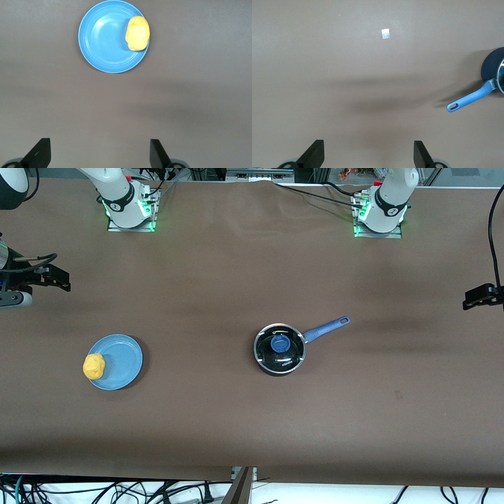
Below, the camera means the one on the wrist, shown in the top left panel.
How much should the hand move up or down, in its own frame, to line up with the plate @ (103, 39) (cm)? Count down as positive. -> -14
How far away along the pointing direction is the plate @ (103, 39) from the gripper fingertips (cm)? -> 35
